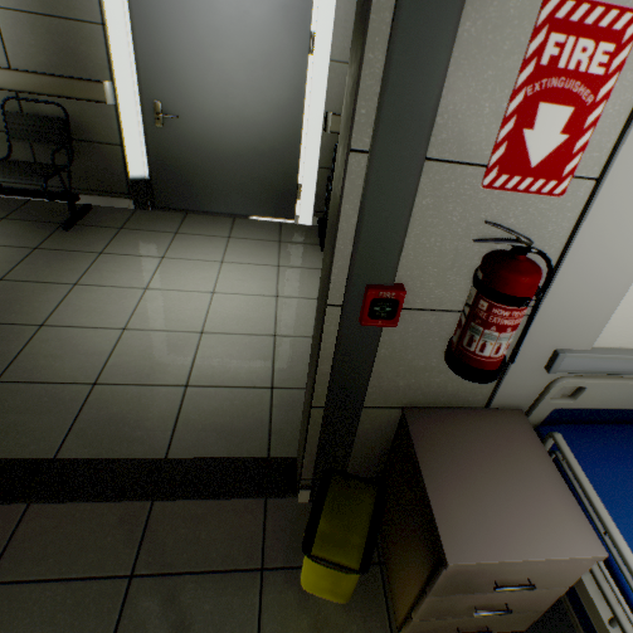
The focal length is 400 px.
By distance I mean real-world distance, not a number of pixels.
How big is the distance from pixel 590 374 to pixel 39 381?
2.79 metres

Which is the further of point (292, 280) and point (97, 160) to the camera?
point (97, 160)

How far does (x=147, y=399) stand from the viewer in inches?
93.1

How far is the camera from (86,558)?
67.5 inches

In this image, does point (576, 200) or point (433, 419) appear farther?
point (433, 419)

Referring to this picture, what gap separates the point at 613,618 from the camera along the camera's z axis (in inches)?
46.3

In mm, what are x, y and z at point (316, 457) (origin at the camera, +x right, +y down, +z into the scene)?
(6, 600, 1762)

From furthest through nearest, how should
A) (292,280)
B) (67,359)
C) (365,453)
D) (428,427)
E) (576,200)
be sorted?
(292,280)
(67,359)
(365,453)
(428,427)
(576,200)

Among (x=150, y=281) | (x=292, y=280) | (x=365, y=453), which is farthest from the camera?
(x=292, y=280)

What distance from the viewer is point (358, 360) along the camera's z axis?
1433 mm

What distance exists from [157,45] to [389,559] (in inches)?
163

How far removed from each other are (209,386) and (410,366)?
141cm

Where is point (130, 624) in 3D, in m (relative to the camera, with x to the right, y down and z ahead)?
(-0.66, 1.10, 1.55)

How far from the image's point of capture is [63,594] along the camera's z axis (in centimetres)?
161

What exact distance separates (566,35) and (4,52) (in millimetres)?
4439

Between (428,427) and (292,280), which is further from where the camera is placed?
(292,280)

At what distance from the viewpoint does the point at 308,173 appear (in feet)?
13.7

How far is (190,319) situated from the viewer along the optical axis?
9.76ft

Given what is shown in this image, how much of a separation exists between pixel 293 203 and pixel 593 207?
3548 mm

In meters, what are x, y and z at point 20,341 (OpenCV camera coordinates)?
(-1.82, 0.15, 2.63)

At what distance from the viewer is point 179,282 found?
333 cm

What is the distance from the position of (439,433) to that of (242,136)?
11.5ft

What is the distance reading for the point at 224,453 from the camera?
213 cm
